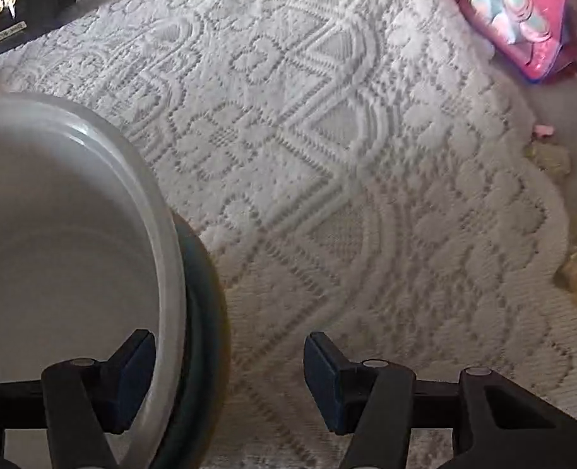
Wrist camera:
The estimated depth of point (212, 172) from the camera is 0.264 metres.
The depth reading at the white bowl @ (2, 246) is 0.143 metres.
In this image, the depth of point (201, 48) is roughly 0.331 metres.
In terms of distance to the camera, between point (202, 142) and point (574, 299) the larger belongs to point (202, 142).
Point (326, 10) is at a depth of 0.324 metres.
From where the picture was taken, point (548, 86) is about 0.247 metres away.
